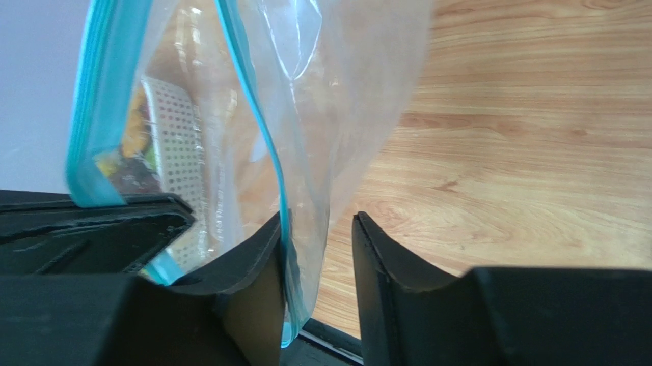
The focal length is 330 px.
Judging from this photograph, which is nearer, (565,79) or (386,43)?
(565,79)

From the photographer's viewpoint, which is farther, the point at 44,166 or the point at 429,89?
the point at 44,166

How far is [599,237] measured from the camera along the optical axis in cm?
25.8

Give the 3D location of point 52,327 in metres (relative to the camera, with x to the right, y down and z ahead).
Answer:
(-0.026, 0.014, 0.032)

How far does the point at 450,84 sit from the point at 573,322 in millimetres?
313

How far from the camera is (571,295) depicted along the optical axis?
0.032 m

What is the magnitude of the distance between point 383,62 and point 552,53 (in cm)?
14.6

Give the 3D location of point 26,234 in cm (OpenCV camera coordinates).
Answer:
(-9.5, 1.7, 10.4)

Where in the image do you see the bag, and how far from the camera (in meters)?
[337, 91], 0.372 meters

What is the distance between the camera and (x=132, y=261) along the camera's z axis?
0.427ft

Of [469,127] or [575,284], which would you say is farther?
[469,127]

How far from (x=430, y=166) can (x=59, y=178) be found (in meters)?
0.652

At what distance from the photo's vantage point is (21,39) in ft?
1.761

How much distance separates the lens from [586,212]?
0.261 meters

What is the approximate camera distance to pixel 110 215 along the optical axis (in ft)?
0.383

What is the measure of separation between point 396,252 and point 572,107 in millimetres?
254

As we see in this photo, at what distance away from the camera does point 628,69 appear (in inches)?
9.37

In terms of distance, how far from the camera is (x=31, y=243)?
107 mm
